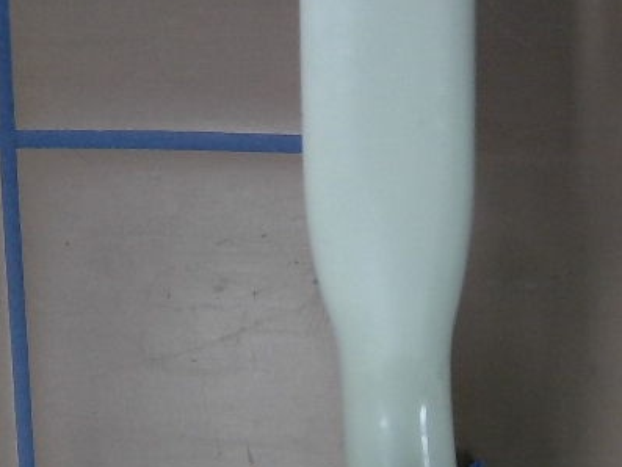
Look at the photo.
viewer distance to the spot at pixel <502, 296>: 39.0 cm
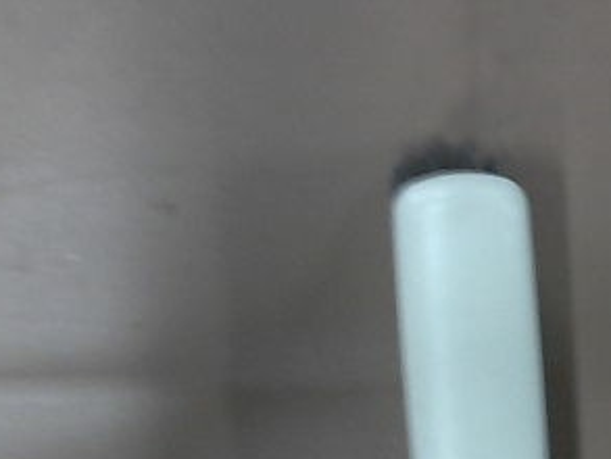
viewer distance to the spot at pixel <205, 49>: 32.4 cm
